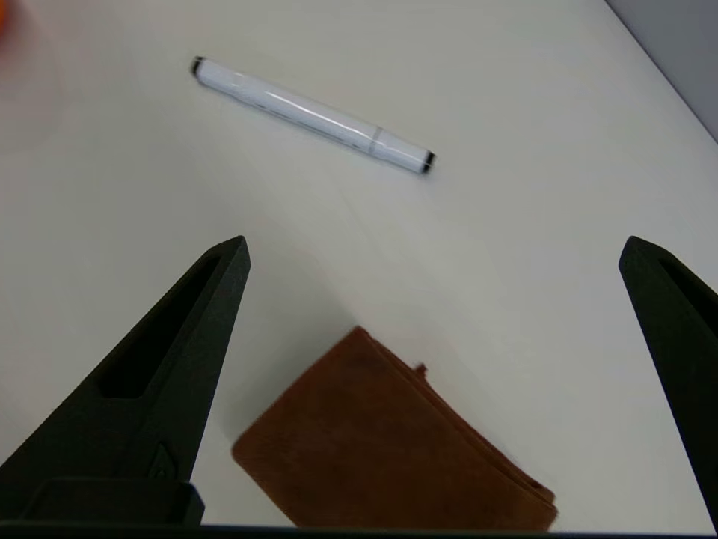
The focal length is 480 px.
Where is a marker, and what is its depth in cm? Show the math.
Pixel: (313, 115)
Edge pixels: (192, 65), (431, 165)
Size in pixels = sqrt((431 - 192)**2 + (165 - 65)**2) = 259 px
True size ~ 16.4 cm
Depth = focal length * true size / size in pixels = 480 * 16.4 / 259 = 30.4 cm
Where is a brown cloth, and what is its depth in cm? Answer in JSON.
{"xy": [387, 456], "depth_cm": 25.2}
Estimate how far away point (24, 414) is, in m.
0.273
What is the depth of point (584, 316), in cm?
30.6
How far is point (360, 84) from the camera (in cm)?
31.5
